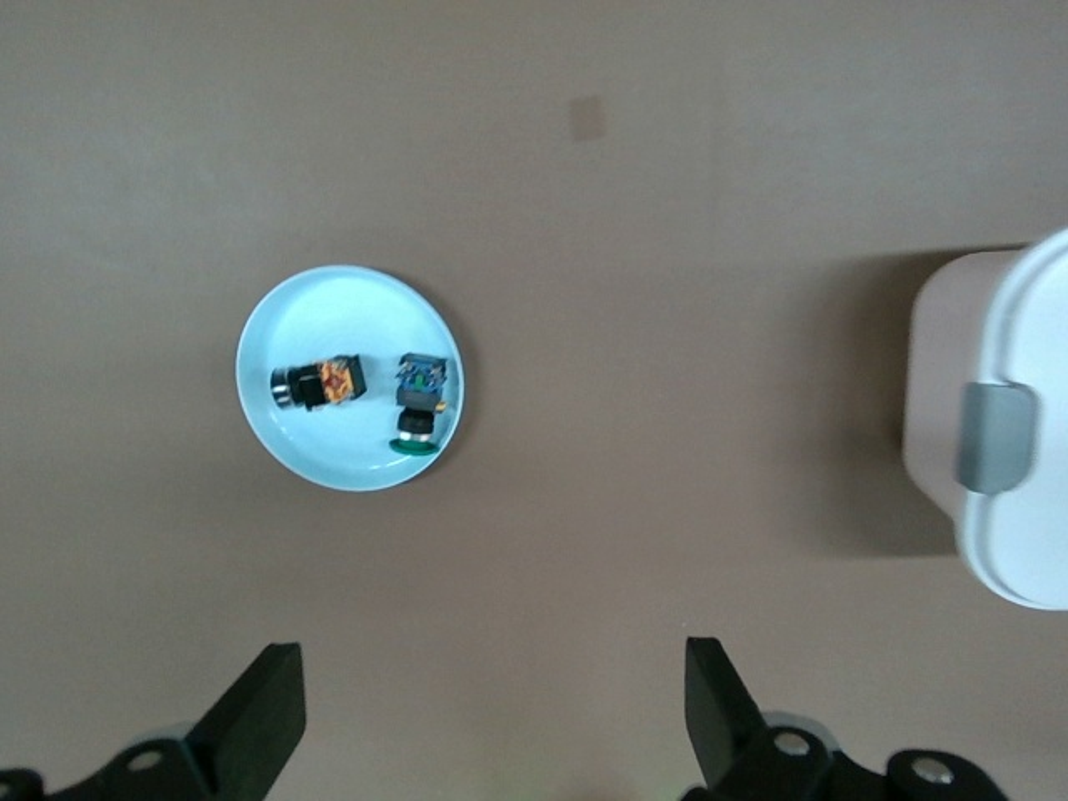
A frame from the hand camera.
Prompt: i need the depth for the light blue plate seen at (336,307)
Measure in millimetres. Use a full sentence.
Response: Seen from the camera, the light blue plate seen at (336,307) lies at a depth of 517 millimetres.

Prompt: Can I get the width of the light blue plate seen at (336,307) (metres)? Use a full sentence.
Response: The light blue plate seen at (336,307) measures 0.182 metres across.

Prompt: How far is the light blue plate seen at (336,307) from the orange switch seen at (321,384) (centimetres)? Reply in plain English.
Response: Straight-line distance, the light blue plate seen at (336,307) to the orange switch seen at (321,384): 6.3 centimetres.

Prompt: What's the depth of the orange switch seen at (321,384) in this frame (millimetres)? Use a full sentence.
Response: The orange switch seen at (321,384) has a depth from the camera of 508 millimetres.

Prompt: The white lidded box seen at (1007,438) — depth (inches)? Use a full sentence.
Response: The white lidded box seen at (1007,438) sits 14.4 inches from the camera.

